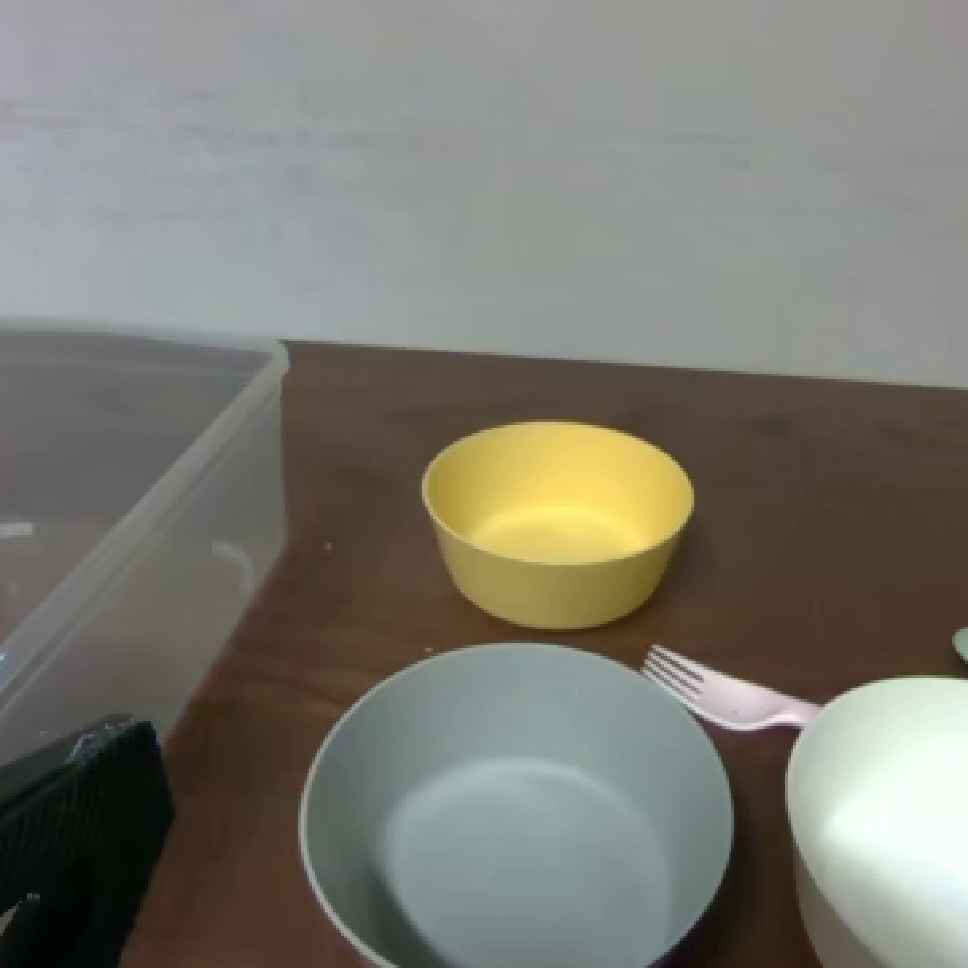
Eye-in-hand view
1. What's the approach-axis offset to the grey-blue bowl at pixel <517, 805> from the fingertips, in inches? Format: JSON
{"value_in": 5.9}
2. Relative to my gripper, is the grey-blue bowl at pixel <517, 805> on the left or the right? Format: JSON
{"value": "left"}
